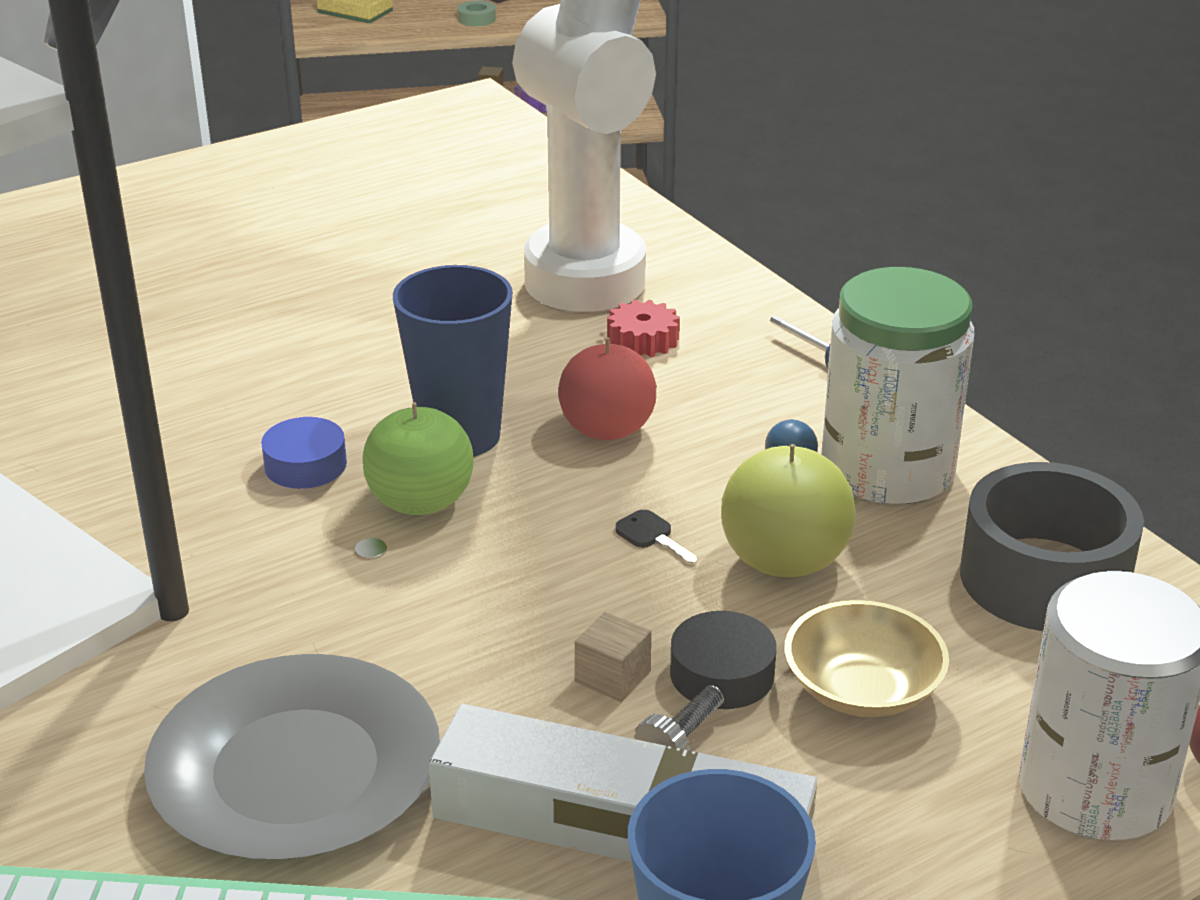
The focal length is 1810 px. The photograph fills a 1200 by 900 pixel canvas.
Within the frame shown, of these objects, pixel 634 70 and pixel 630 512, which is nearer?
pixel 630 512

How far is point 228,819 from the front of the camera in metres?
0.854

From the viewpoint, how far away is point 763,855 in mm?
777

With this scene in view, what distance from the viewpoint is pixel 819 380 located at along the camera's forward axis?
119.5 centimetres

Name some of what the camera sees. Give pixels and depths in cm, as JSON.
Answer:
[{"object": "cap", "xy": [723, 657], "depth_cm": 93.2}, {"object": "cup", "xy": [457, 350], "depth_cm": 106.6}]

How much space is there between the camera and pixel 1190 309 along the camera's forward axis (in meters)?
2.748

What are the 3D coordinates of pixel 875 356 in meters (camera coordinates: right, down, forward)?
(0.156, -0.053, 1.020)

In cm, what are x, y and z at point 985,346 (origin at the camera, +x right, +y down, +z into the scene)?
(56.7, -15.2, 265.8)

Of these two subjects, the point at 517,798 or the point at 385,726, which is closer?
the point at 517,798

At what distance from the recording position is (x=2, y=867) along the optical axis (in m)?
0.823

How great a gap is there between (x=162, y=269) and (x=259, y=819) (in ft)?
1.893

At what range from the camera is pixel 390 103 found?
1571 mm

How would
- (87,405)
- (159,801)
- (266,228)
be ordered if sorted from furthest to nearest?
(266,228), (87,405), (159,801)

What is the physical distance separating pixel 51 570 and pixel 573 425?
1.060ft

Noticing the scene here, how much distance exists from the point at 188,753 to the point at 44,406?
0.367 m

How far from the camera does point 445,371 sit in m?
1.076

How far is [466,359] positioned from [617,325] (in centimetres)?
17.7

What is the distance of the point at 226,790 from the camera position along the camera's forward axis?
87.7cm
